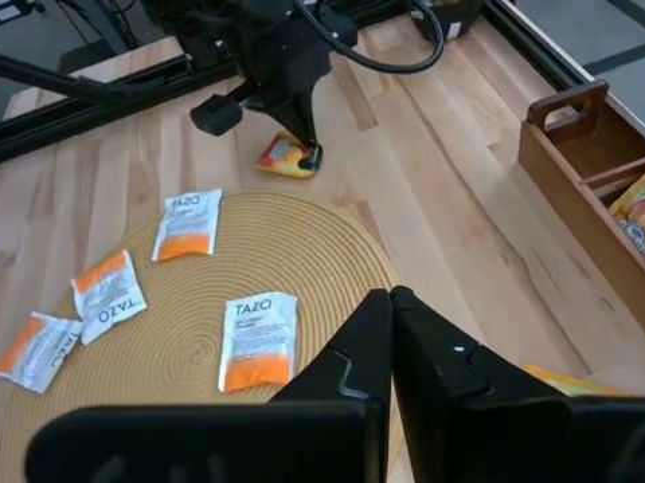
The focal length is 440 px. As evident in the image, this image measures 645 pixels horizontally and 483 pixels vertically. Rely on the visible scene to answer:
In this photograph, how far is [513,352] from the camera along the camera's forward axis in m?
0.307

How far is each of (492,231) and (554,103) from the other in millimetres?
117

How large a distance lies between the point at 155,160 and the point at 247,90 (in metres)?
0.194

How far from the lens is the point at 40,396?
0.401m

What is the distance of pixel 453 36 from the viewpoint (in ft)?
1.739

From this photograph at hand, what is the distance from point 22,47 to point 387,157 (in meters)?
3.171

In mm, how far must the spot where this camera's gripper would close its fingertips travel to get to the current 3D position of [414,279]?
262

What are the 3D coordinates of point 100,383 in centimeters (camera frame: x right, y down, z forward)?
(-19.0, 12.2, 39.1)

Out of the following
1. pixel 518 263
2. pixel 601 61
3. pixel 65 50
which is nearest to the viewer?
pixel 518 263

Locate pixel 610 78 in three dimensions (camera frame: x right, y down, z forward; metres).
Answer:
(1.069, -0.606, 1.527)

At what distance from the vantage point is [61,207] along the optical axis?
0.554 meters

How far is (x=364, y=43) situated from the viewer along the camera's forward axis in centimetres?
58.1

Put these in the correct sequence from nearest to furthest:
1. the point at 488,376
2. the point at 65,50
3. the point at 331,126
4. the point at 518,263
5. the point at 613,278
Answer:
1. the point at 488,376
2. the point at 613,278
3. the point at 518,263
4. the point at 331,126
5. the point at 65,50

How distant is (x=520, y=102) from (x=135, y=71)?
0.533m

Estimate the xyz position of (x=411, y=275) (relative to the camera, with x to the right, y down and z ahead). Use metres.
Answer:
(0.076, 0.029, 0.366)

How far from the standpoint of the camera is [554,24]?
1.793 meters

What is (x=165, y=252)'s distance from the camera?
1.487 ft

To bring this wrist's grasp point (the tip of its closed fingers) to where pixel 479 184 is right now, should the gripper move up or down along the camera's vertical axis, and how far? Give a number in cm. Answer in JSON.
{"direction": "up", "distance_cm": 7.1}

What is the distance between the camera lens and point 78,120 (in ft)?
2.078

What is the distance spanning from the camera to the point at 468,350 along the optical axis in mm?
71

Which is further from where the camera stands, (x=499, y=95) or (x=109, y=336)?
(x=499, y=95)

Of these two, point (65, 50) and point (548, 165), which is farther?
point (65, 50)

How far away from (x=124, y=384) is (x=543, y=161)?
0.401 metres

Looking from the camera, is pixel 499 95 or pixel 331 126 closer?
pixel 499 95

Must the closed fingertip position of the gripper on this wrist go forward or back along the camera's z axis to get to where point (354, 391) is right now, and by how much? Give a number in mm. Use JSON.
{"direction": "back", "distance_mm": 48}

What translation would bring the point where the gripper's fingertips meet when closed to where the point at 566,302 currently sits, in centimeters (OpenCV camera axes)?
(16.5, 2.9, 20.7)

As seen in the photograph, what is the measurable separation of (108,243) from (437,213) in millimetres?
353
